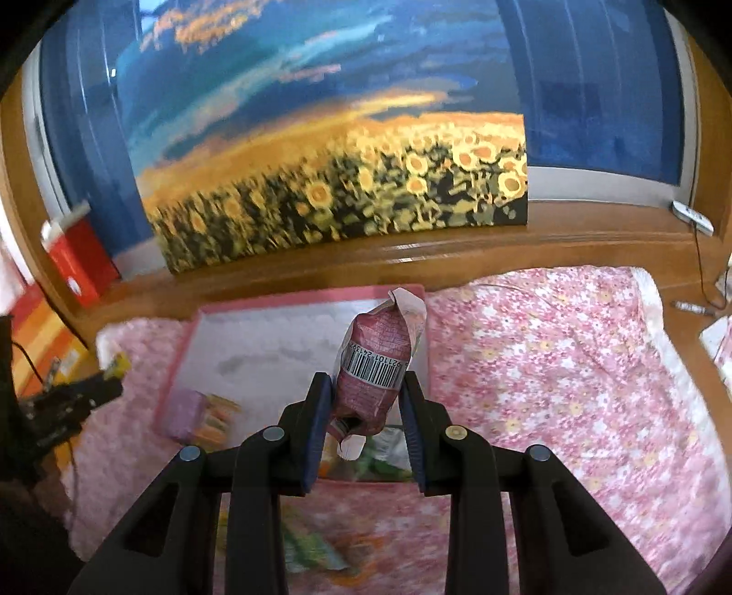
The camera depth at the pink flowered cloth at [567, 360] is 209 millimeters.
The depth of the pink snack pouch at [377, 350] is 108 millimeters.
The pink snack pouch at [377, 350] is roughly 28 millimeters across.
